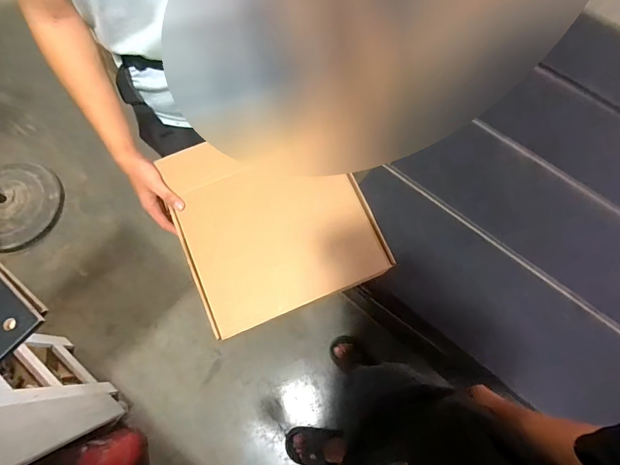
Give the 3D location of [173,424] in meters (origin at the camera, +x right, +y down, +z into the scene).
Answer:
(-0.510, 0.719, 1.425)

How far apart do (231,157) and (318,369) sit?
3.257 feet

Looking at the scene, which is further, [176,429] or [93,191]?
[93,191]

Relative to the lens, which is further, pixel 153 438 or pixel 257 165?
pixel 153 438

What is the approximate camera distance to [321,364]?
146.9 centimetres

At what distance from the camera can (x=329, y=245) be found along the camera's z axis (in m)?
0.70

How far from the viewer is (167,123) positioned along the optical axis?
0.76 m

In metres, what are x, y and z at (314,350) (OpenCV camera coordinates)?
(0.017, 0.457, 1.469)

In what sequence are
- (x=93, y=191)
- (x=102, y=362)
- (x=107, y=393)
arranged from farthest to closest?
(x=93, y=191)
(x=102, y=362)
(x=107, y=393)

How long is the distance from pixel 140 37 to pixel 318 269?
1.549ft

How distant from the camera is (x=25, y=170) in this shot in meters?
1.68

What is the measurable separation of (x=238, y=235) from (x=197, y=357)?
1097 mm

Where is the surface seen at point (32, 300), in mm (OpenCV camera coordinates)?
(-385, 95, 529)

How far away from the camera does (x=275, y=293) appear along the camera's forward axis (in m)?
0.67

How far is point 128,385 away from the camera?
57.65 inches

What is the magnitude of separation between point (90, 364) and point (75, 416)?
0.45m

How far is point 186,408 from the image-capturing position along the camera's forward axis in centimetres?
143.6

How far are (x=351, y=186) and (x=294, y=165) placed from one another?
4.88 inches

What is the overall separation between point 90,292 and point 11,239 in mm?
440

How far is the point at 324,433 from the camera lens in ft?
4.16

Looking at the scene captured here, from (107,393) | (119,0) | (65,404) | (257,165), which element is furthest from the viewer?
(107,393)

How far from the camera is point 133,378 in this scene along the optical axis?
1.46 meters

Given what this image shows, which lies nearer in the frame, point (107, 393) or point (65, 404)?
point (65, 404)
